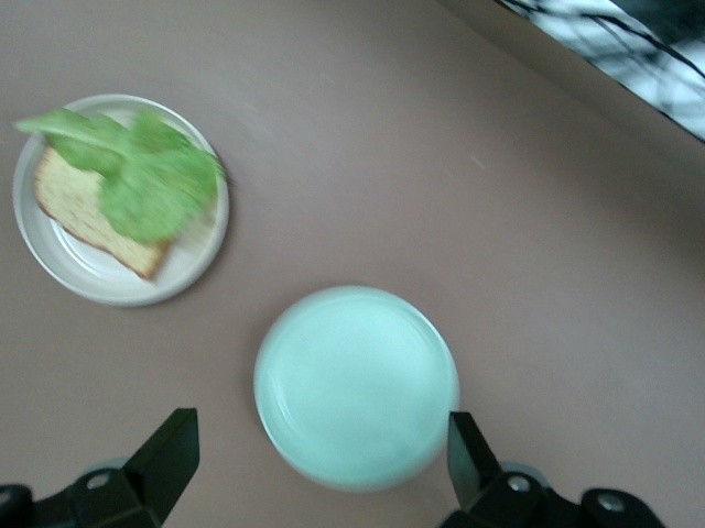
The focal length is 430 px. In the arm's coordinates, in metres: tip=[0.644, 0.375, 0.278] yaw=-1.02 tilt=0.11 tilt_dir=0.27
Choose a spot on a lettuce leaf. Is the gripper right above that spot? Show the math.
Lettuce leaf: pixel (160, 180)
Going straight down, the gripper lands at: (334, 320)
Offset right in the image ≈ -0.161 m
Offset up in the image ≈ 0.139 m
Image right, in the arm's axes = (cos(yaw), sin(yaw)) = (cos(-1.02), sin(-1.02)) = (0.523, -0.852)
Image up, in the arm's axes = (-sin(yaw), cos(yaw)) = (0.852, 0.523)
Move = offset right * image right + offset up * image up = -0.161 * (0.523, -0.852) + 0.139 * (0.852, 0.523) = (0.034, 0.210) m
Target = tip + move = (0.644, 0.375) + (0.034, 0.210) = (0.678, 0.585) m
Length of the move = sqrt(0.034^2 + 0.210^2) = 0.213 m
Lined up (within 0.02 m)? 0.213 >= 0.02, so no
